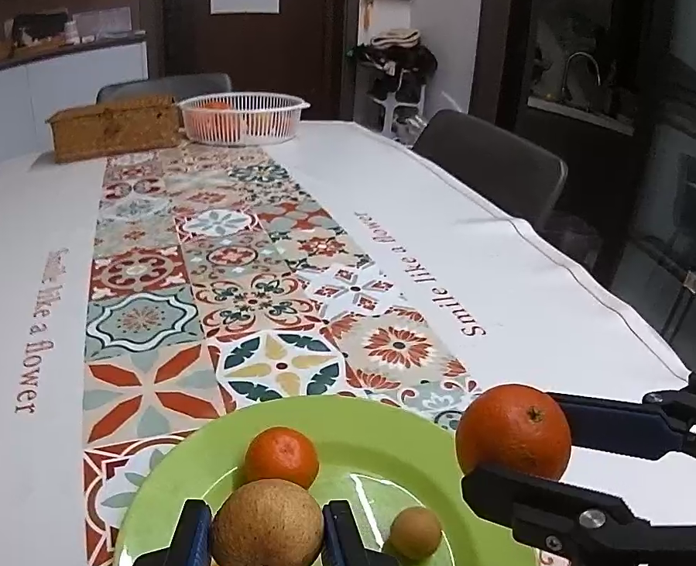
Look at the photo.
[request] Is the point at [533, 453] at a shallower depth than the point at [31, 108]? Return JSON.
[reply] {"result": true}
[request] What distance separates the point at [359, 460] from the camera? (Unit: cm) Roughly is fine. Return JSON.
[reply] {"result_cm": 27}
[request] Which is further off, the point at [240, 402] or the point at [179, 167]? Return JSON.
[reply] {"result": "point at [179, 167]"}
